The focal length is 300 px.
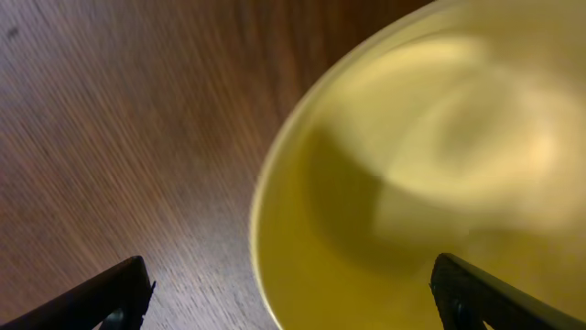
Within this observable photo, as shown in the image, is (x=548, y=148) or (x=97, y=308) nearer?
(x=97, y=308)

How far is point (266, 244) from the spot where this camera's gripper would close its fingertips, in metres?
0.02

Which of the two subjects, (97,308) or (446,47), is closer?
(97,308)

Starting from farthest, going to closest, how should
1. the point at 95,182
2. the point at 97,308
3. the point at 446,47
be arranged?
the point at 95,182 → the point at 446,47 → the point at 97,308

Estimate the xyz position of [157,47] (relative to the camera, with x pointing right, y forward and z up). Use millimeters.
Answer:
(-48, 104, 42)

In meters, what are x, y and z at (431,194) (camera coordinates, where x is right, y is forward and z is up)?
(0.057, 0.122, -0.012)

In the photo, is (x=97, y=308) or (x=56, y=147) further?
(x=56, y=147)

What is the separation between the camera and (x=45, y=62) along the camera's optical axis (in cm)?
10.6

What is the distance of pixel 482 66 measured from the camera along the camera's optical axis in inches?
4.09

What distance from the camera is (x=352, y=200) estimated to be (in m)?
0.12

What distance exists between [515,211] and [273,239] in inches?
4.17

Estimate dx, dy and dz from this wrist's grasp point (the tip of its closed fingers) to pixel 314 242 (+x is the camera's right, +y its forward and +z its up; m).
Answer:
(0.009, 0.026, 0.002)

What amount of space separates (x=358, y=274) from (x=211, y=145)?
0.08 m

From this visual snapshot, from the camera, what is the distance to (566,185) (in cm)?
11.8

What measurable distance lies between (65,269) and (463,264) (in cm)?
16.8

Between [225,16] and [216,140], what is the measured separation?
0.146ft

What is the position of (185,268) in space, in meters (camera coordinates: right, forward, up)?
(-0.051, 0.139, -0.048)

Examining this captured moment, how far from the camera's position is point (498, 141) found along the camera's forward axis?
11.4 centimetres

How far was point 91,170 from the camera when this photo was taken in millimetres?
121

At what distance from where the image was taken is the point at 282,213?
0.10m

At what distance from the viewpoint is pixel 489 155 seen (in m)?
0.12

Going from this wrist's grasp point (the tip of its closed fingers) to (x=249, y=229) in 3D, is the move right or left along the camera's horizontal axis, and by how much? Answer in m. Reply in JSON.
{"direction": "left", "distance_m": 0.018}

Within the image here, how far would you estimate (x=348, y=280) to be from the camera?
0.12m

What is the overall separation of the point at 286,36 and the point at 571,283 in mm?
156

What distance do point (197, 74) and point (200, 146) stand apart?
27 millimetres

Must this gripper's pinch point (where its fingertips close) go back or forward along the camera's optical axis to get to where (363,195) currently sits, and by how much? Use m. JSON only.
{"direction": "forward", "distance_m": 0.027}

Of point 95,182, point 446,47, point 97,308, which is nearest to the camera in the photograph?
point 97,308
